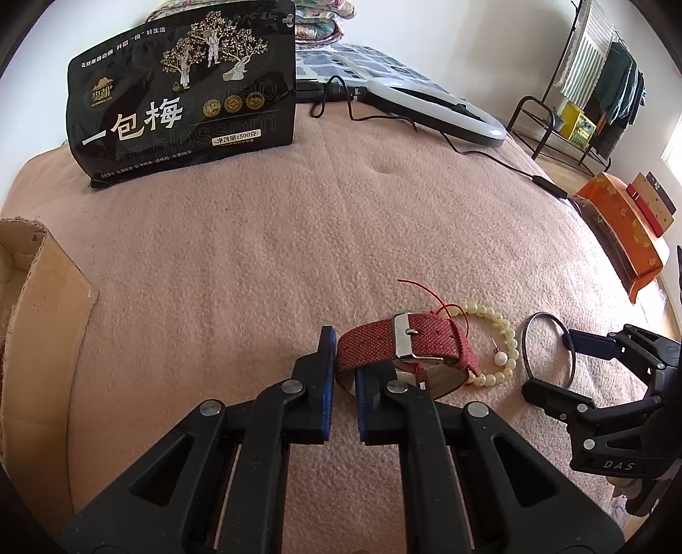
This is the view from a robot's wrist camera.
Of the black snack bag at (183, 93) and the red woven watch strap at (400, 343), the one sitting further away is the black snack bag.
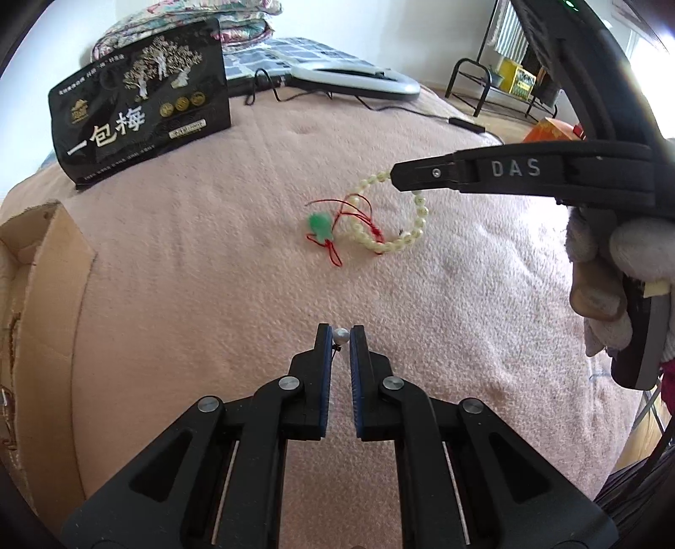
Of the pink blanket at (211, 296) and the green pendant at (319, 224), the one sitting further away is the green pendant.
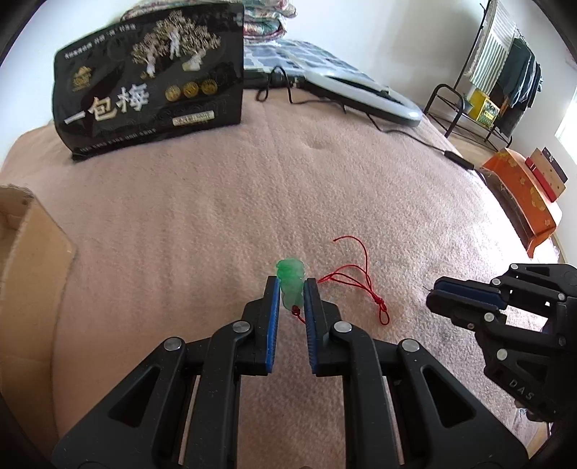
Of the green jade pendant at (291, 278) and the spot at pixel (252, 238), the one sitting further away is the spot at pixel (252, 238).
